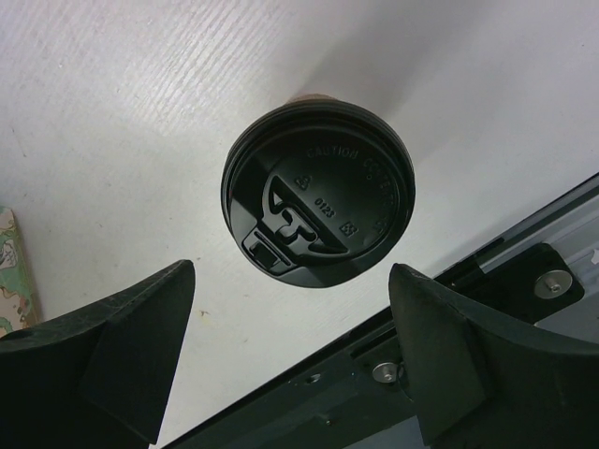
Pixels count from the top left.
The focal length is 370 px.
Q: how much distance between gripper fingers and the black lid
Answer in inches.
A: 1.4 inches
